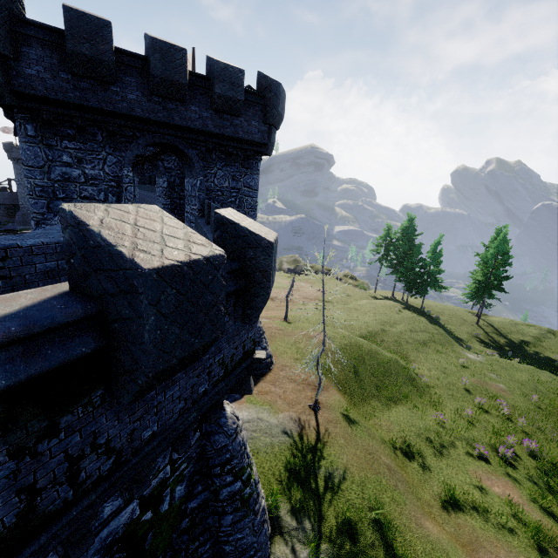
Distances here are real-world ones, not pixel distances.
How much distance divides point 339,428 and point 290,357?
6061 millimetres

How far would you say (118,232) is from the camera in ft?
10.4

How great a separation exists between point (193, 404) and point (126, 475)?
136 cm

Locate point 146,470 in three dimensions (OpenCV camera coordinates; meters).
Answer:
(-2.20, 3.18, 4.64)

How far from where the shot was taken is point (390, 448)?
14.0m

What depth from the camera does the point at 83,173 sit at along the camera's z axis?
36.4 feet

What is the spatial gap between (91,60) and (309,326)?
66.7ft

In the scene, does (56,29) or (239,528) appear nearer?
(239,528)

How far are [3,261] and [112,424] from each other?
14.0 feet

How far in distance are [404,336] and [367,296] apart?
56.3 feet

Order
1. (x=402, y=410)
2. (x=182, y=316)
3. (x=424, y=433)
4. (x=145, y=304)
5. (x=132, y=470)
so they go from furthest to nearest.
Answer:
1. (x=402, y=410)
2. (x=424, y=433)
3. (x=132, y=470)
4. (x=182, y=316)
5. (x=145, y=304)

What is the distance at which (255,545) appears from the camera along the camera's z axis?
7609 millimetres

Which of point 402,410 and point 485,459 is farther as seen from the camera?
point 402,410

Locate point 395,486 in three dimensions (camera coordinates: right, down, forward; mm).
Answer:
(4749, 8484, 11383)

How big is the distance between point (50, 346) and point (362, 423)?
15.2 metres

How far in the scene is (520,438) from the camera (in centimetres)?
1680

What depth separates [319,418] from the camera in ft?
45.4

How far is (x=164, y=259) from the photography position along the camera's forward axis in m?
3.08

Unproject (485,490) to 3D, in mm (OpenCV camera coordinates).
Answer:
(9146, 9378, 12375)

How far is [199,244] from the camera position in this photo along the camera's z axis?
376 cm

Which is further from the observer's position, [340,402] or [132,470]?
[340,402]

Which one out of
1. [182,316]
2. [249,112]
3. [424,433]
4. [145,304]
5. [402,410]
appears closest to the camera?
[145,304]

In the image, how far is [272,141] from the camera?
47.7 feet
